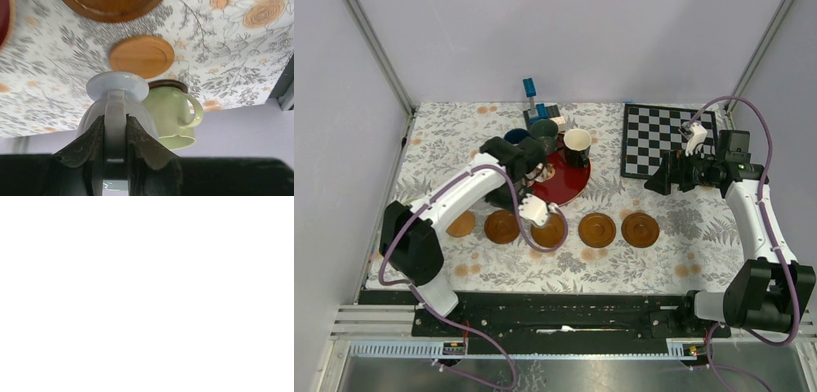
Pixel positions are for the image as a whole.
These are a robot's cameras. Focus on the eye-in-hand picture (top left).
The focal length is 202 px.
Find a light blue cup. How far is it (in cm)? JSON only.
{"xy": [116, 91], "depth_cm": 18.6}
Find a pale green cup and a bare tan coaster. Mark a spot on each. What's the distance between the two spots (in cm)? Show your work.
Pale green cup: pixel (168, 117), depth ~ 30.0 cm
Bare tan coaster: pixel (142, 56), depth ~ 27.3 cm
Gap across the image ~ 9.4 cm
Depth gap = 30.0 - 27.3 = 2.7 cm
Total distance = sqrt(gap across the image**2 + depth gap**2) = sqrt(9.4**2 + 2.7**2) = 9.8 cm
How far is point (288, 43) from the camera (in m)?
0.26
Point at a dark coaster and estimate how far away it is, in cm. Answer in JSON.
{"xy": [168, 84], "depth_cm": 33.5}
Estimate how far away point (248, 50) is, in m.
0.27
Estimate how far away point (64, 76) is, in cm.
32.4
